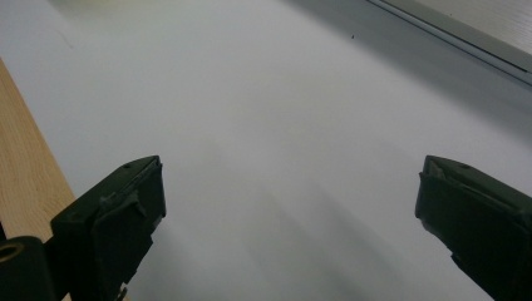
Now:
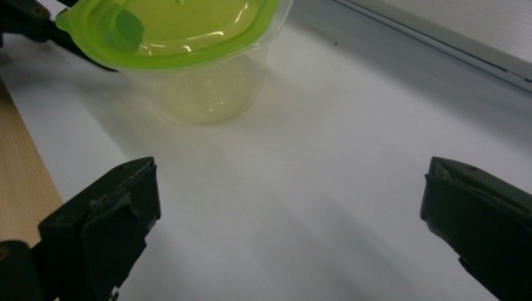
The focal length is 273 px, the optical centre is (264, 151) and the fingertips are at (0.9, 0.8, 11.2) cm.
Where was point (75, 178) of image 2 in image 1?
[84, 169]
